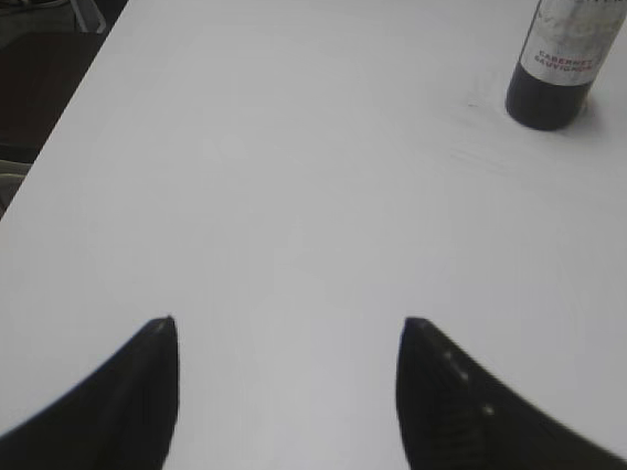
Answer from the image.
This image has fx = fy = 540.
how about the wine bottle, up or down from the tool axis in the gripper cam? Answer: up
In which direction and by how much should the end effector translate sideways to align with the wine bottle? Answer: right: 20.2 centimetres
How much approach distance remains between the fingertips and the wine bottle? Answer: approx. 29.6 centimetres
